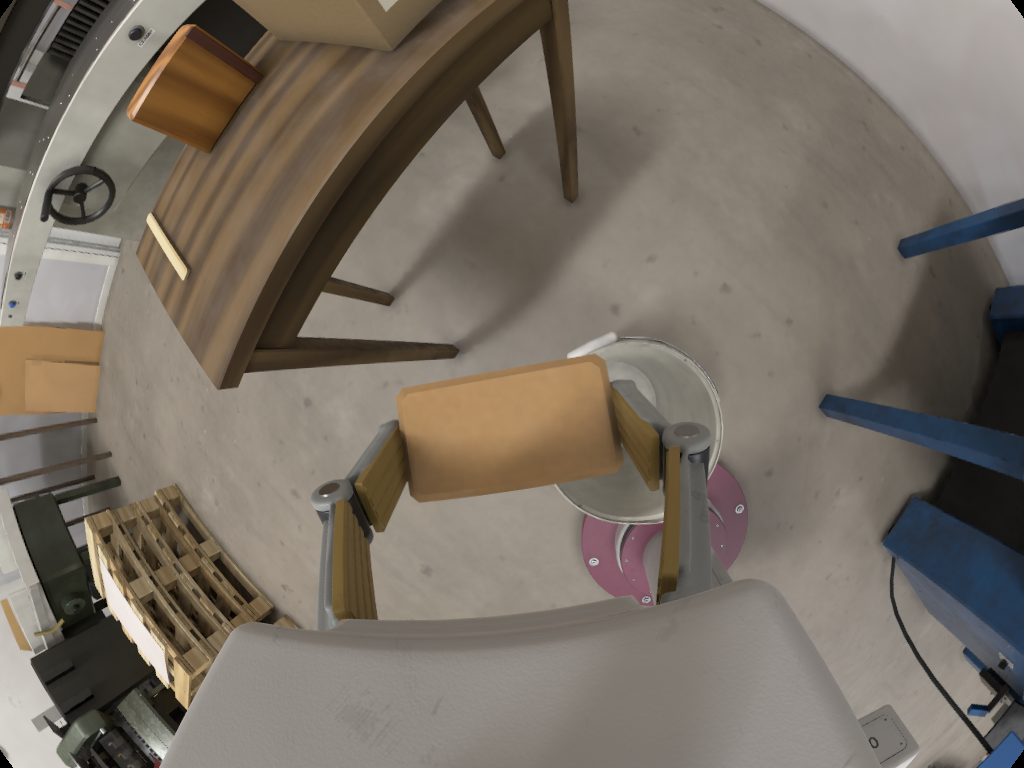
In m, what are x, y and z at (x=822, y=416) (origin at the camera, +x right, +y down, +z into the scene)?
(0.906, 0.095, 0.846)

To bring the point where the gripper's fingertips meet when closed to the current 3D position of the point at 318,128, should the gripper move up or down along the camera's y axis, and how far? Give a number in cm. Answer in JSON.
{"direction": "up", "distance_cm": 24.7}

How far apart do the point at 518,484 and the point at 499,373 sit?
5.0 centimetres

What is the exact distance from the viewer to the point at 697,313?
2.942ft

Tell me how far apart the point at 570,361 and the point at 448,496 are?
3.25 inches

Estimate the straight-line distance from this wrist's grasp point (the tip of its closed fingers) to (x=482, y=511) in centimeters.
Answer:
93.8

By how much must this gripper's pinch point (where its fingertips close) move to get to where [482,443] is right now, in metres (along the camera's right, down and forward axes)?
(-0.011, 0.003, -0.005)

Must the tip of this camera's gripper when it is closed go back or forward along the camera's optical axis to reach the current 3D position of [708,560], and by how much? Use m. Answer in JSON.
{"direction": "back", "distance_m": 0.097}

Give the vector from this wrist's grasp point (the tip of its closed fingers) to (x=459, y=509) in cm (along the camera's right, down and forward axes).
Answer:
(-15.0, 34.0, 88.2)

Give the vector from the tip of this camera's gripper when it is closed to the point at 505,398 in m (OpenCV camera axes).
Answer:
(-0.001, -0.017, -0.003)

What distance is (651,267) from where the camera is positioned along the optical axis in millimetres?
908

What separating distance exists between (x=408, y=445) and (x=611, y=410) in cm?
9.3

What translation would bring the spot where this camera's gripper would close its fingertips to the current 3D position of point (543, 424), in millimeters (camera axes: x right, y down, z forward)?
(16, -6, -6)

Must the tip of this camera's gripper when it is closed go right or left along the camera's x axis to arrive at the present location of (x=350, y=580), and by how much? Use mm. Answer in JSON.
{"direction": "left", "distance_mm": 41}

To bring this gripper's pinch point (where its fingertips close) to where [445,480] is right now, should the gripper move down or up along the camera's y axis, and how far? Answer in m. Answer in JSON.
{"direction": "down", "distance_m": 0.020}

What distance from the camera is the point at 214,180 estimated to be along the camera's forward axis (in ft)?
0.902

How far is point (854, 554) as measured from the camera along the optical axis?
0.837 metres

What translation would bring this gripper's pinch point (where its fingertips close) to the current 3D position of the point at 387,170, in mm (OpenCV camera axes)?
(-122, -236, 152)

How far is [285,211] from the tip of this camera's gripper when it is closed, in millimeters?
270

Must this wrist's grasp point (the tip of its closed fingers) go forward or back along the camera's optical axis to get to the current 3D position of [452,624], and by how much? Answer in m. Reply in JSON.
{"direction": "back", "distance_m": 0.117}
